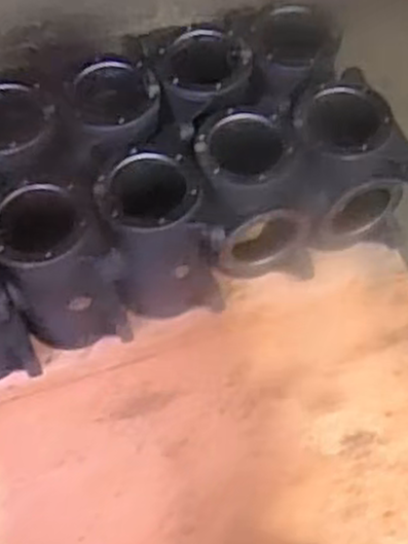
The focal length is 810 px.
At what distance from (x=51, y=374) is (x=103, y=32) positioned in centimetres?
100.1

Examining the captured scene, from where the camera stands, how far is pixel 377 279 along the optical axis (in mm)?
1494

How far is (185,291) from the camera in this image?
4.712ft

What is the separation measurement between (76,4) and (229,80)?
2.710ft

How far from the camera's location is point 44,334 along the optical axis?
141.7cm

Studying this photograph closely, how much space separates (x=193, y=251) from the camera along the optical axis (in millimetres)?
1399

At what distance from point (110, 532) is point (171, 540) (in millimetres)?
95

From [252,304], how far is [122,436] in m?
0.33

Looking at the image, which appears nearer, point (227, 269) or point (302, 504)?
point (302, 504)

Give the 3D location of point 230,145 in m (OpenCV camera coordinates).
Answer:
(0.044, -0.201, 1.313)

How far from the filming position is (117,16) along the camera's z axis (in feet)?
6.83

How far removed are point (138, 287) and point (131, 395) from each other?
18.6cm

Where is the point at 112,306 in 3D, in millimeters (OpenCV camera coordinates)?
(-157, 61, 1417)

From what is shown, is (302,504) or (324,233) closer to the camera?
(302,504)

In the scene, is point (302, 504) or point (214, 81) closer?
point (302, 504)

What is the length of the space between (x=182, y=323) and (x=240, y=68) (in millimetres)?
454

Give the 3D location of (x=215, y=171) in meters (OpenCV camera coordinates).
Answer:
(0.018, -0.156, 1.280)

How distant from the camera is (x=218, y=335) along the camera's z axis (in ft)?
4.71

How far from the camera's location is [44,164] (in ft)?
4.60

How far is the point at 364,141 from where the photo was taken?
1268 millimetres

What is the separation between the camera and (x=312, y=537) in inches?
49.01
